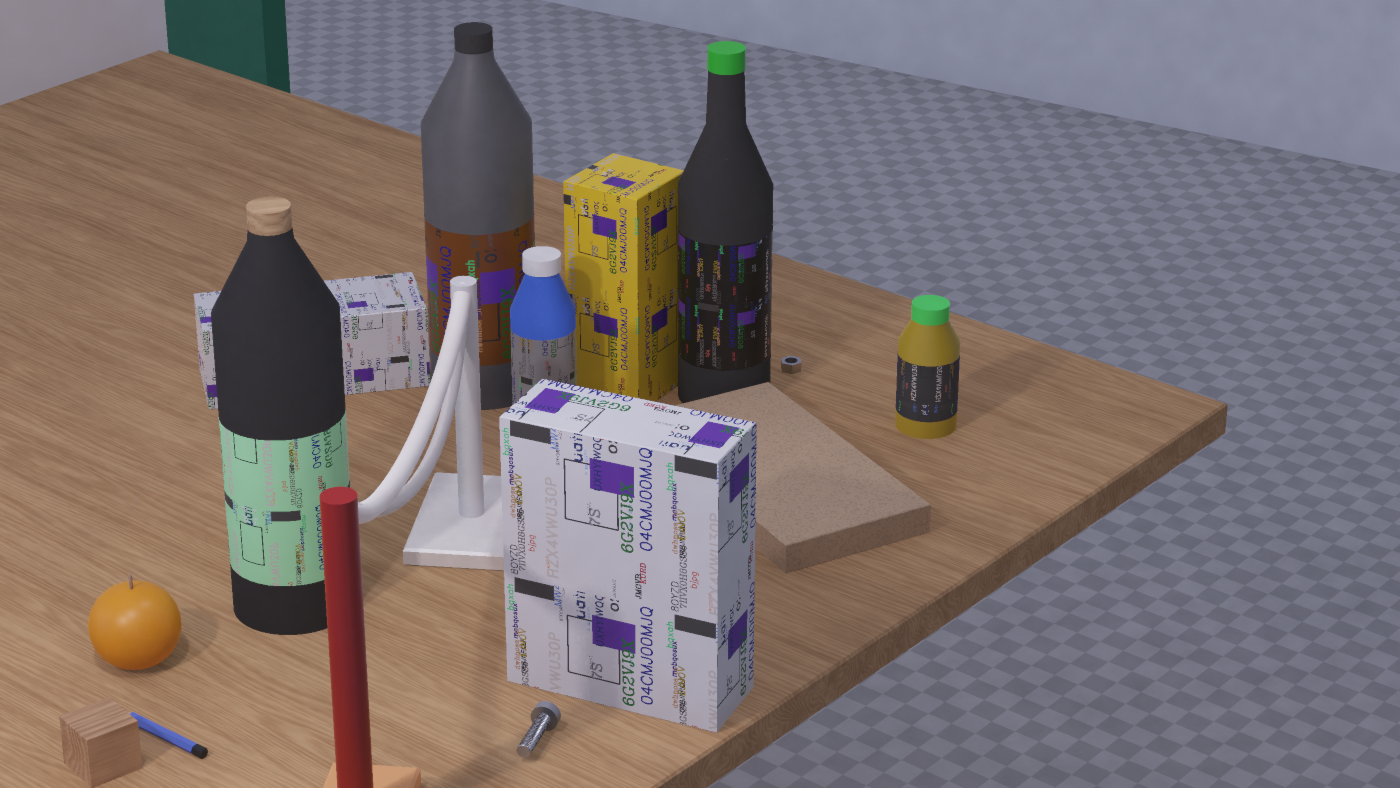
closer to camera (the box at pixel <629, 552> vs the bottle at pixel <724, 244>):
The box.
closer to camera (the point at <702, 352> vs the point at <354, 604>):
The point at <354, 604>.
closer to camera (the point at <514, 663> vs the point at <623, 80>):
The point at <514, 663>.
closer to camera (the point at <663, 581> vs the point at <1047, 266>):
The point at <663, 581>.
